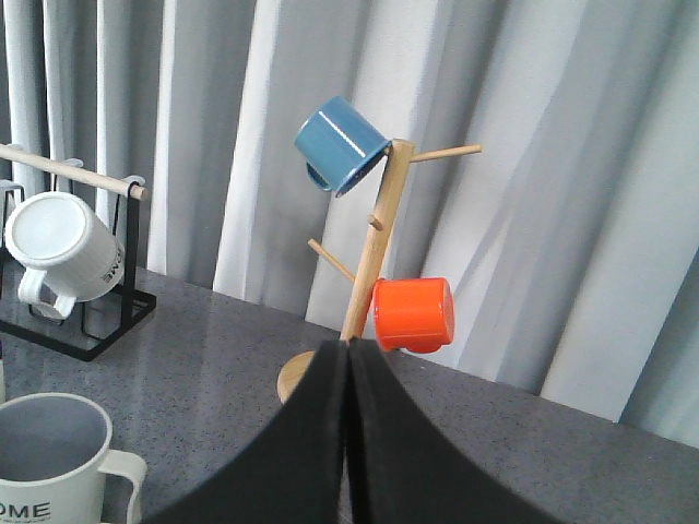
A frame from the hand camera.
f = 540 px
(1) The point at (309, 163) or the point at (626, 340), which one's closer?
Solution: point at (309, 163)
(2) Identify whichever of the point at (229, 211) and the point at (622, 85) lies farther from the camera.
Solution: point at (229, 211)
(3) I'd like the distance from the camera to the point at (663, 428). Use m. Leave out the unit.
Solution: 0.660
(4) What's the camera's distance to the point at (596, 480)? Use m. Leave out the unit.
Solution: 0.565
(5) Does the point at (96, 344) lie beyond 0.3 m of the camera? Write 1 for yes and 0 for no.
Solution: 1
